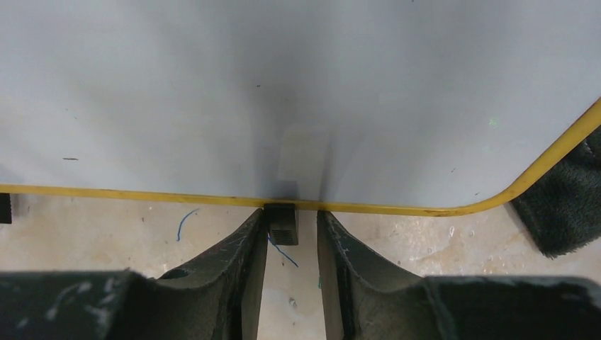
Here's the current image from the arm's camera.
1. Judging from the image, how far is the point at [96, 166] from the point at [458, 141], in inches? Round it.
The direct distance between the point at [96, 166] and the point at [458, 141] works out to 5 inches.
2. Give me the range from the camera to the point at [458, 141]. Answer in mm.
The distance from the camera to the point at [458, 141] is 96 millimetres.
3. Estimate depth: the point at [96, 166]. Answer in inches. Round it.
From the viewpoint of this photo, the point at [96, 166] is 5 inches away.
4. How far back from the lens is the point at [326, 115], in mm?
Measured from the camera, the point at [326, 115] is 90 millimetres away.
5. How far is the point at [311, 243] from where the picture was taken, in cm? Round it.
From the viewpoint of this photo, the point at [311, 243] is 16 centimetres away.
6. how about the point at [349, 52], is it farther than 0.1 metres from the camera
No.
